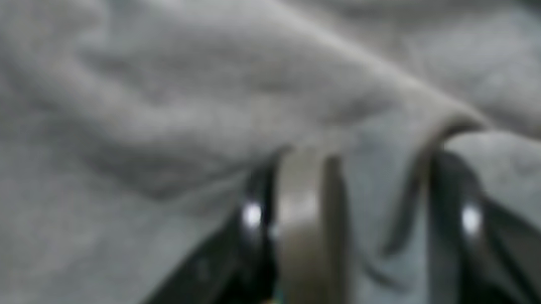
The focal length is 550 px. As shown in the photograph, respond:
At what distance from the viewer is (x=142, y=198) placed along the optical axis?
10.9 centimetres

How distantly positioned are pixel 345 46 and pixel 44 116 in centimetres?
5.5

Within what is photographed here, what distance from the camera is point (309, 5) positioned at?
113mm

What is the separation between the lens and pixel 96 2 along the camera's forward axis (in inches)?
4.42

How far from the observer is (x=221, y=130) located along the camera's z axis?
10.8 cm

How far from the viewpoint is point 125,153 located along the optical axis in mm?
108

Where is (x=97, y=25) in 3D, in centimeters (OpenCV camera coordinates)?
(-3.0, -2.2, 11.1)

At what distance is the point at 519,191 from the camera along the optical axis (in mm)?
102

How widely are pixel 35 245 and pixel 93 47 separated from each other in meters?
0.037

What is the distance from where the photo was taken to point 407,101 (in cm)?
10.7

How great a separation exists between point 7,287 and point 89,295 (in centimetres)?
1.3

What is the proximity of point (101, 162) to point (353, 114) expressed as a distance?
1.84 inches

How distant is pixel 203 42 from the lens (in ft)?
0.357

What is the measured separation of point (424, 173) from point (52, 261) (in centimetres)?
6.9

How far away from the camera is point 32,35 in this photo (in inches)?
4.34

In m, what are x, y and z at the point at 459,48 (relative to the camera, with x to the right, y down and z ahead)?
(0.040, -0.022, 0.114)

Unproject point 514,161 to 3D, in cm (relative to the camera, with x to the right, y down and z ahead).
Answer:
(4.8, 0.1, 10.3)
